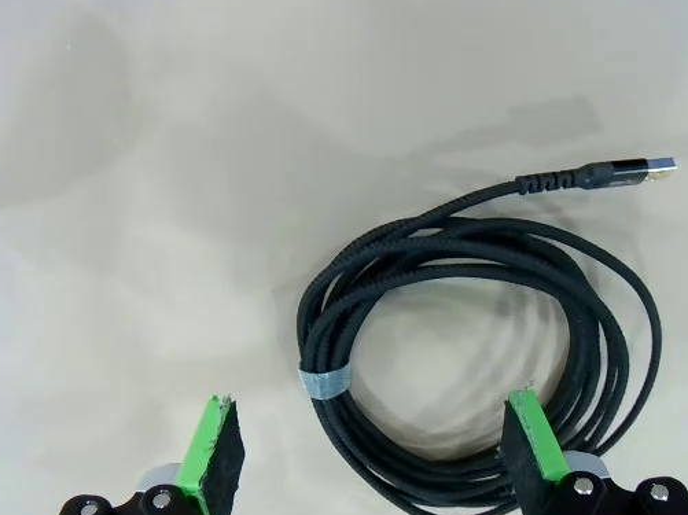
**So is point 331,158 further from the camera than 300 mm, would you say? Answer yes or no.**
no

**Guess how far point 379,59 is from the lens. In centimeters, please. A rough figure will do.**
17 cm

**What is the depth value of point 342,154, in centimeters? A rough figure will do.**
18 cm

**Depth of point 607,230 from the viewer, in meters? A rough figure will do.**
0.18 m

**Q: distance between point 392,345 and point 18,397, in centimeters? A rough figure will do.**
18 cm

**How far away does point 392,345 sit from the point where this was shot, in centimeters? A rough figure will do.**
19 cm

